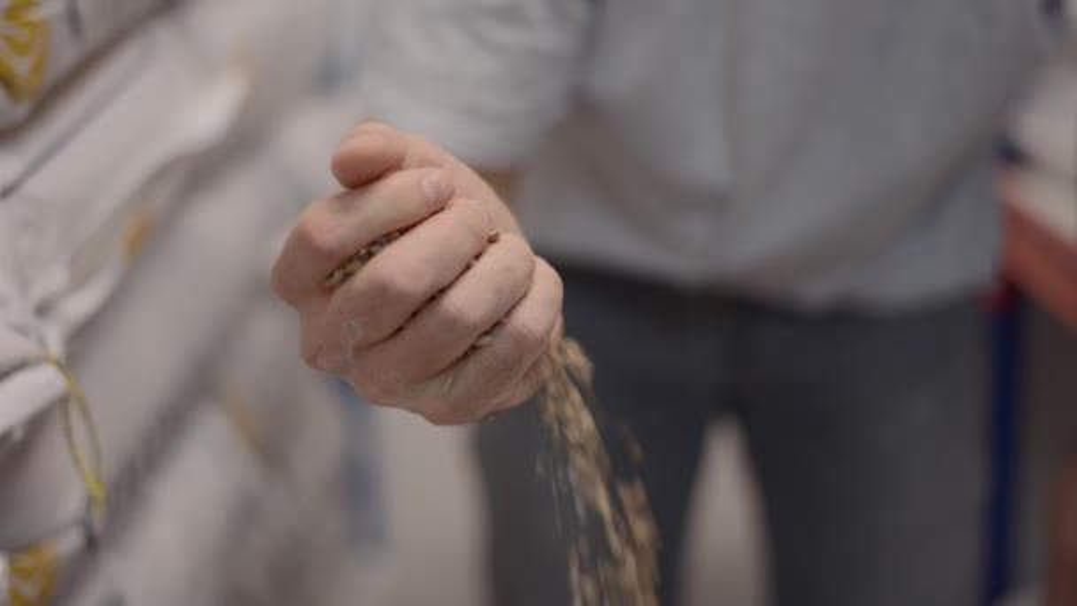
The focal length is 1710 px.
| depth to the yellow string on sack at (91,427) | 0.881 metres |
